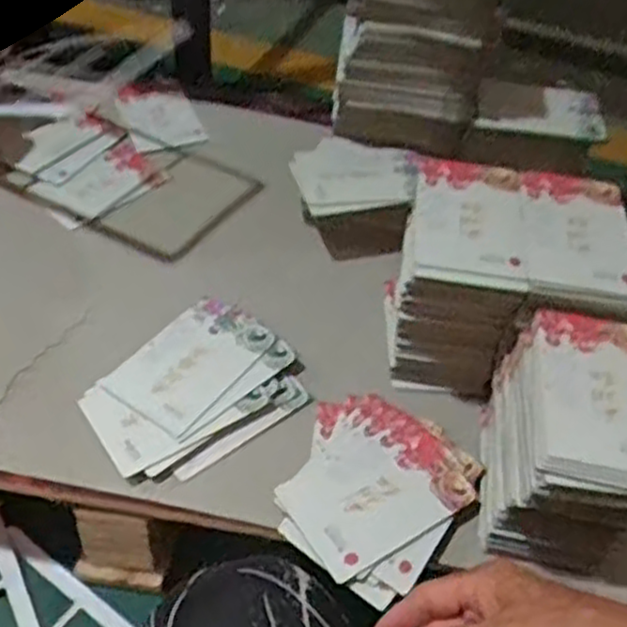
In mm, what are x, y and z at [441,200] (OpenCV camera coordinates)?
(107, -95, 622)

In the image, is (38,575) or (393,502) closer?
(393,502)

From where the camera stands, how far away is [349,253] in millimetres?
778

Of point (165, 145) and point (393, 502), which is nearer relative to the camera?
point (393, 502)

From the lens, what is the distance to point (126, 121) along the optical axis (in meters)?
0.921

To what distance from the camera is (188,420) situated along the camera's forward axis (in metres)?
0.619

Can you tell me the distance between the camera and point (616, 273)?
1.851ft

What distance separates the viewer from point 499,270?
0.565 meters

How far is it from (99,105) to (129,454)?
1.647ft

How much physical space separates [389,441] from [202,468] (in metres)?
0.153

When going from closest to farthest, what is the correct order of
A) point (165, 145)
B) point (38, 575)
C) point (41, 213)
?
point (38, 575)
point (41, 213)
point (165, 145)

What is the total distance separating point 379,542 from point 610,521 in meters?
0.162

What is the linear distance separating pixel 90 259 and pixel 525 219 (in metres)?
0.422

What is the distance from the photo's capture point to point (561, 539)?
1.771 feet

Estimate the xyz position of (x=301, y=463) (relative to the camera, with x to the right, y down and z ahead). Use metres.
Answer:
(-0.010, 0.124, 0.626)

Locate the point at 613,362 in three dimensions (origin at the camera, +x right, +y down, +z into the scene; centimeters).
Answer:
(21.8, 3.6, 54.2)

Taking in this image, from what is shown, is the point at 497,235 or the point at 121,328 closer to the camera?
the point at 497,235

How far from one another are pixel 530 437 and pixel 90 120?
658mm

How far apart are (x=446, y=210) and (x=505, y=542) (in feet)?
0.869

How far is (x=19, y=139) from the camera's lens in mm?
854

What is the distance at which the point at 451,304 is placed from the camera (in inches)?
23.46

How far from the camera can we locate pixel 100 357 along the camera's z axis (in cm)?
66.2

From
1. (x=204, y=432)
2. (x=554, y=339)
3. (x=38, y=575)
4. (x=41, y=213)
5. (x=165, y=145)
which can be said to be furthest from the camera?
(x=165, y=145)
